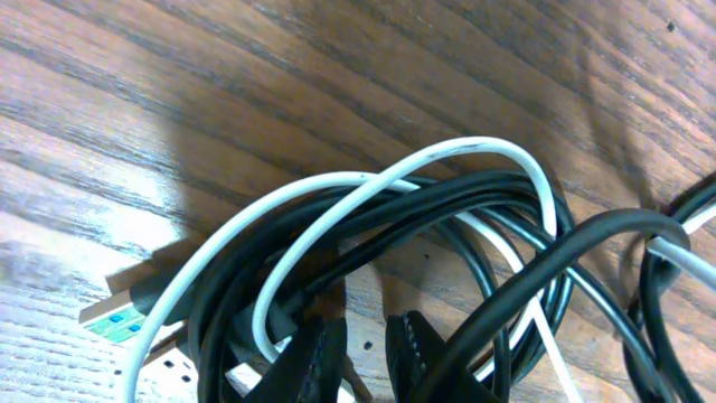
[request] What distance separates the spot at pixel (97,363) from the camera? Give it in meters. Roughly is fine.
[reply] roughly 0.09 meters
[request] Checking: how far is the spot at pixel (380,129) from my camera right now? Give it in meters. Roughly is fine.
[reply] roughly 0.09 meters
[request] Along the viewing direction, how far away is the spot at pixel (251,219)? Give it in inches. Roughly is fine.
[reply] roughly 3 inches
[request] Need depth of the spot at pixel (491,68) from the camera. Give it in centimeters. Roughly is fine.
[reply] roughly 9 centimeters
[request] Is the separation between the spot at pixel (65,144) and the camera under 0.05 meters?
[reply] no
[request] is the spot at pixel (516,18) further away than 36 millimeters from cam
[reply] yes
